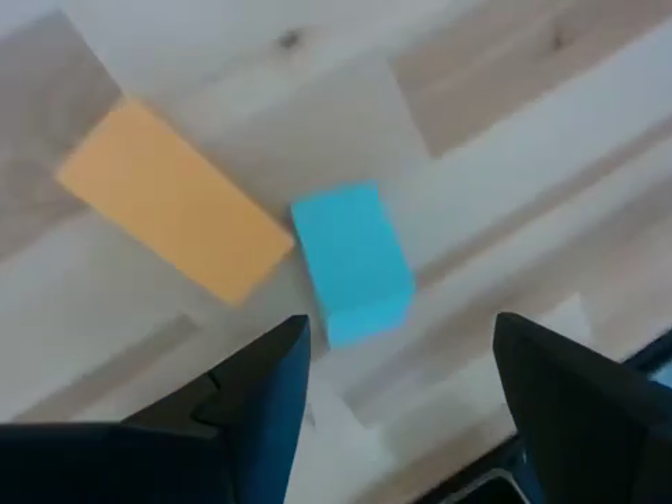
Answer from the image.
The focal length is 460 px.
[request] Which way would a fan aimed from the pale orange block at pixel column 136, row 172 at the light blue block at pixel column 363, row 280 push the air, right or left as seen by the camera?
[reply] Right.
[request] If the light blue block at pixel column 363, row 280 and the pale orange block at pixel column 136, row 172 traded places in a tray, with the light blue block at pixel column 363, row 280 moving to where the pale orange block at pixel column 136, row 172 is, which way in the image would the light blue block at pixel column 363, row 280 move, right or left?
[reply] Left.
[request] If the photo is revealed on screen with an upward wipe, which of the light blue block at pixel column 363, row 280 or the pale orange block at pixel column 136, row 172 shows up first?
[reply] The light blue block.
